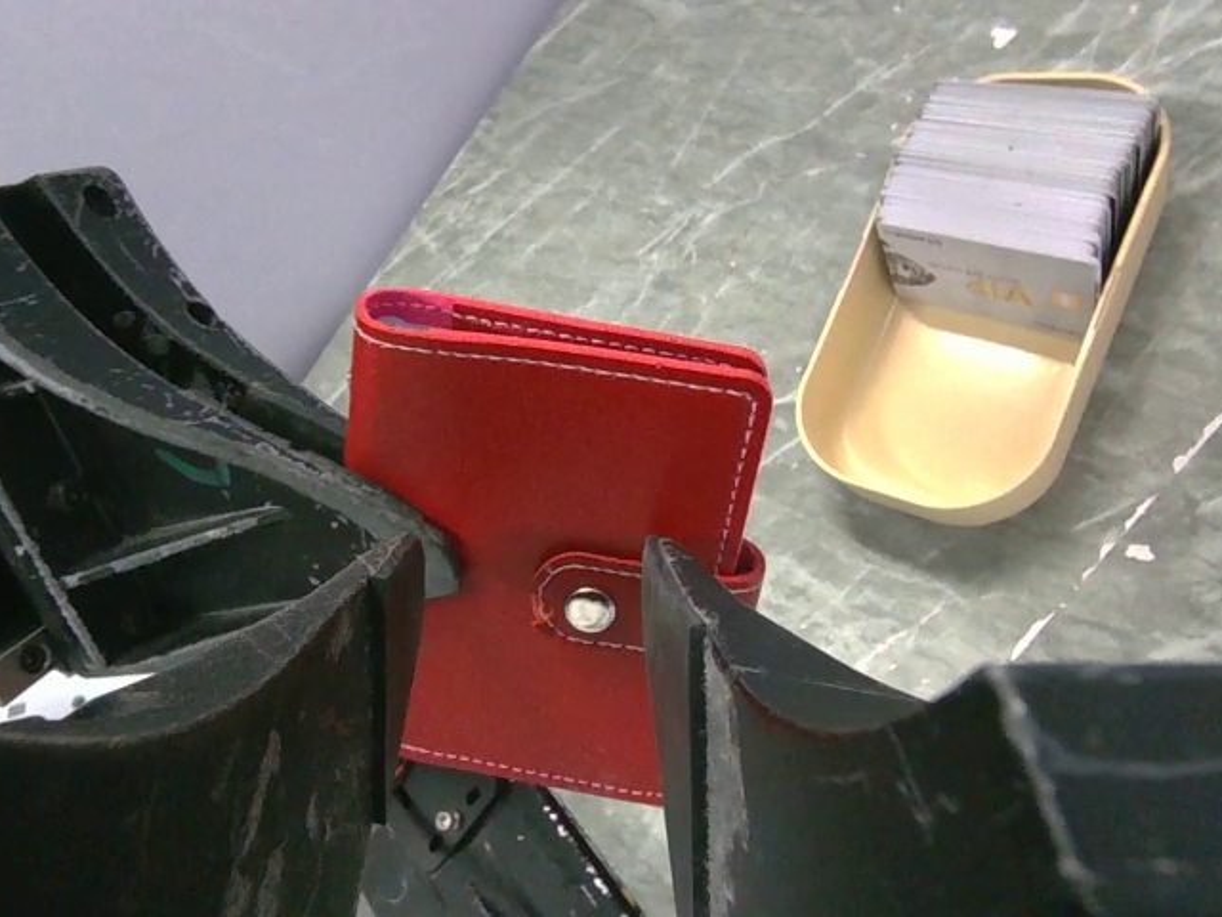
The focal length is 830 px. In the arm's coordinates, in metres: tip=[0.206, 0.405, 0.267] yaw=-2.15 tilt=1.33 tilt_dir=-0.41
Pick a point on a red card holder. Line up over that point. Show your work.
Red card holder: at (562, 430)
Spot straight below the gripper: (560, 569)
Offset right in the picture ≈ 0.011 m
Offset up in the picture ≈ 0.020 m
Picture right, in the arm's axes = (cos(yaw), sin(yaw)) = (cos(-2.15), sin(-2.15)) = (-0.547, -0.837)
Picture up, in the arm's axes = (-sin(yaw), cos(yaw)) = (0.837, -0.547)
Move = offset right × picture right + offset up × picture up = 0.011 × (-0.547, -0.837) + 0.020 × (0.837, -0.547) = (0.011, -0.020) m
New position = tip + move = (0.206, 0.405) + (0.011, -0.020) = (0.217, 0.385) m
Length of the move = √(0.011² + (-0.020)²) = 0.023 m
Lined up before the move (within 0.02 m)? 0.023 ≥ 0.02, so no
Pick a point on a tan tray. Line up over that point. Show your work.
Tan tray: at (944, 392)
Spot straight below the gripper: (560, 569)
Offset right in the picture ≈ 0.039 m
Offset up in the picture ≈ 0.129 m
Picture right, in the arm's axes = (cos(yaw), sin(yaw)) = (cos(-2.15), sin(-2.15)) = (-0.547, -0.837)
Picture up, in the arm's axes = (-sin(yaw), cos(yaw)) = (0.837, -0.547)
Move = offset right × picture right + offset up × picture up = 0.039 × (-0.547, -0.837) + 0.129 × (0.837, -0.547) = (0.087, -0.103) m
New position = tip + move = (0.206, 0.405) + (0.087, -0.103) = (0.293, 0.302) m
Length of the move = √(0.087² + (-0.103)²) = 0.135 m
Lined up before the move (within 0.02 m)? 0.135 ≥ 0.02, so no
